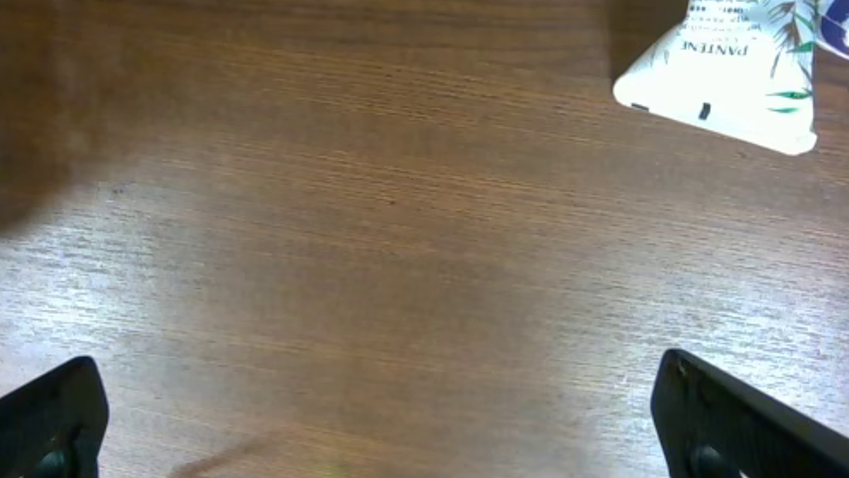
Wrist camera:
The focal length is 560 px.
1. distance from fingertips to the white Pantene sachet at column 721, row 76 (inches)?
7.2
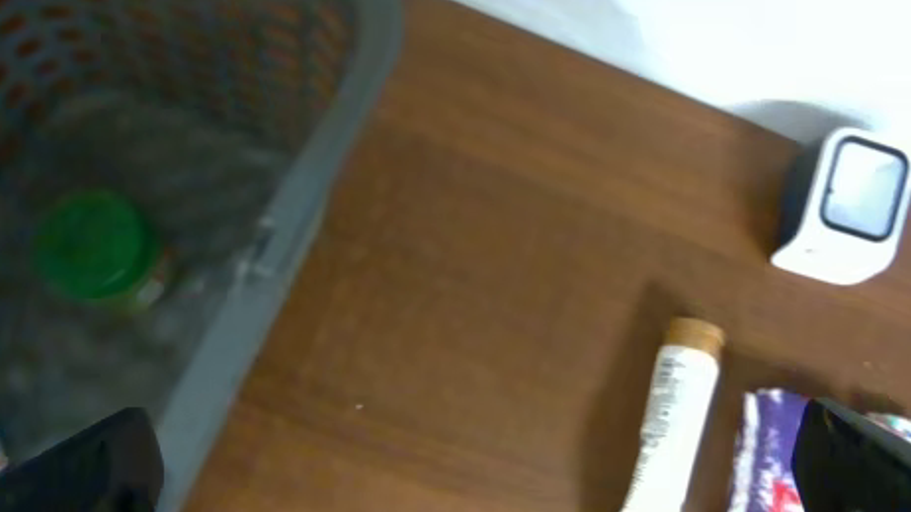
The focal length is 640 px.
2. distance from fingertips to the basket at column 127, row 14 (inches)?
17.1
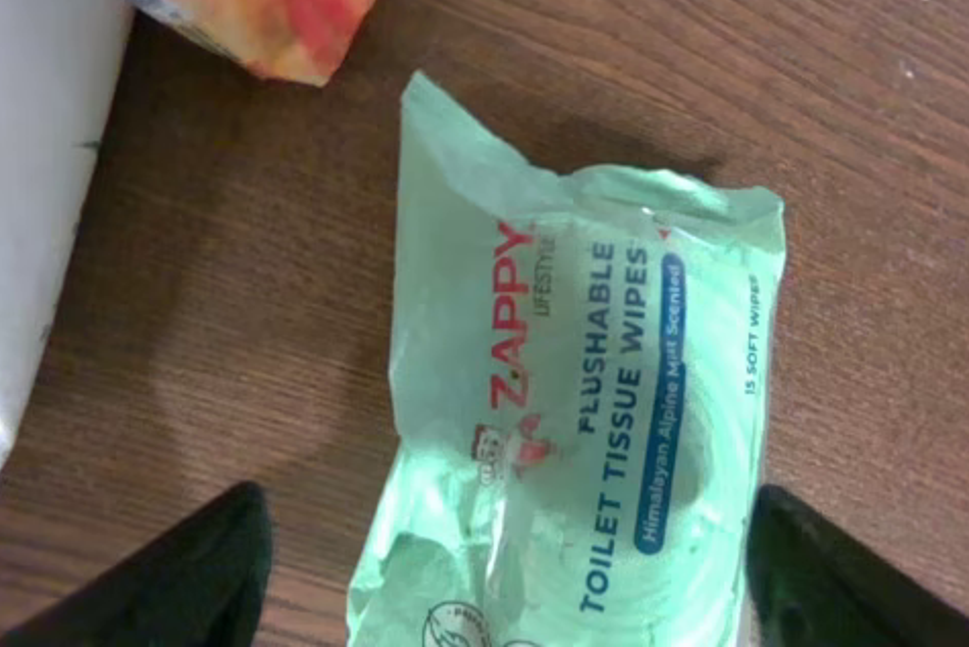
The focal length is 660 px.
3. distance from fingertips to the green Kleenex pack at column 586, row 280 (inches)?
1.6
